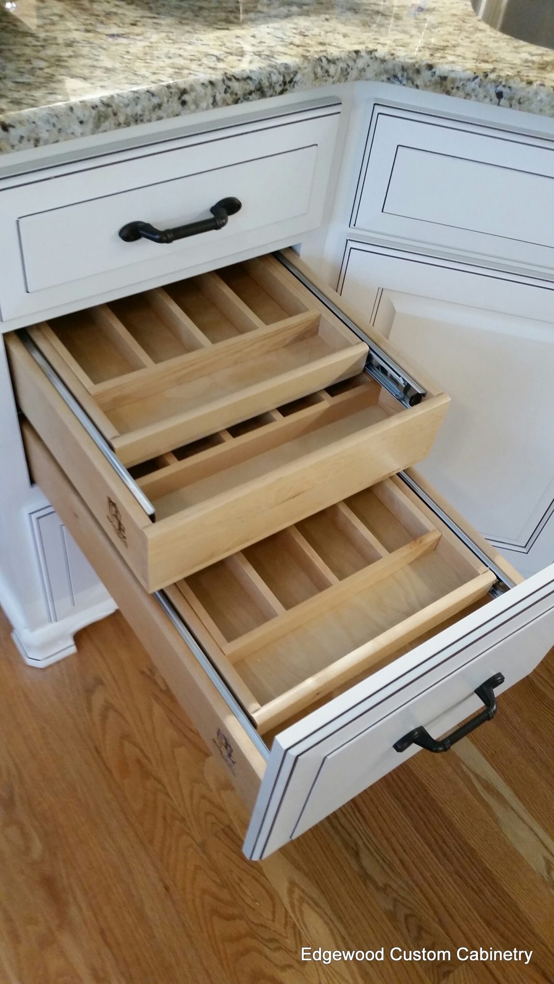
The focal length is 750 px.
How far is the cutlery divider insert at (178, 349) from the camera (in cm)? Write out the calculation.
Opposite edges: (31, 330), (367, 351)
Actual size ≈ 35.8 cm
Size in the image = √((367 - 31)² + (351 - 330)²) = 337 px
Distance from the camera = focal length · actual size / size in the image = 750 · 35.8 / 337 = 79.7 cm
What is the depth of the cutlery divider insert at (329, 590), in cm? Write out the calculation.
Opposite edges: (218, 671), (451, 531)
Actual size ≈ 27.3 cm
Size in the image = √((451 - 218)² + (671 - 531)²) = 272 px
Distance from the camera = focal length · actual size / size in the image = 750 · 27.3 / 272 = 75.3 cm
